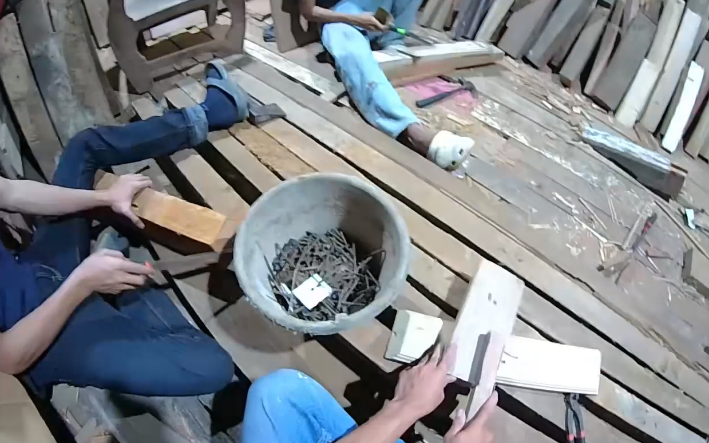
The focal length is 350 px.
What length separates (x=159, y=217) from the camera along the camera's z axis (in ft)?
2.301

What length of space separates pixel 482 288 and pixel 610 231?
0.669 metres

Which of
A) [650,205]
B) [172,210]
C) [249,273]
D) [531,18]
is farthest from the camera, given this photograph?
[531,18]

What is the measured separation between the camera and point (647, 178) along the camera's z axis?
1.020 m

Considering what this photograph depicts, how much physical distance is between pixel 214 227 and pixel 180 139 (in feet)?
1.221

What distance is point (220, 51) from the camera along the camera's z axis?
1.222 meters

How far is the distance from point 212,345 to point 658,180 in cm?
155.0

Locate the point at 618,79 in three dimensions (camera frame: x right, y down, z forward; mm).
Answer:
(1316, -683, 1281)

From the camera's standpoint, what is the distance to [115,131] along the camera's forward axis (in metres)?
0.759

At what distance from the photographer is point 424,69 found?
131.3 centimetres

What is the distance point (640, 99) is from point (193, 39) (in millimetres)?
2240

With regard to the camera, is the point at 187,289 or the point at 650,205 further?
the point at 650,205

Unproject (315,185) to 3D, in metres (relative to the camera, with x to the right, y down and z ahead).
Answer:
(-0.072, -0.066, 0.641)

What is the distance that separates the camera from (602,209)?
0.986 m

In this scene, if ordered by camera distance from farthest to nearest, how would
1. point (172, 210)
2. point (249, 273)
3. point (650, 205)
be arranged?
1. point (650, 205)
2. point (172, 210)
3. point (249, 273)

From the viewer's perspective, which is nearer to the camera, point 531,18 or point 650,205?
point 650,205

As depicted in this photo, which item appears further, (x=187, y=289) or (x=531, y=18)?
(x=531, y=18)

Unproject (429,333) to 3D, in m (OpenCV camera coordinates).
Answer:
(0.145, 0.223, 0.660)

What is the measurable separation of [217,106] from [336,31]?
525mm

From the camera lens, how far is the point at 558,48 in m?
1.382

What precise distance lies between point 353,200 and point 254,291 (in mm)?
247

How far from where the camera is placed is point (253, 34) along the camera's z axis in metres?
1.454

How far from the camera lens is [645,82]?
1.181 m
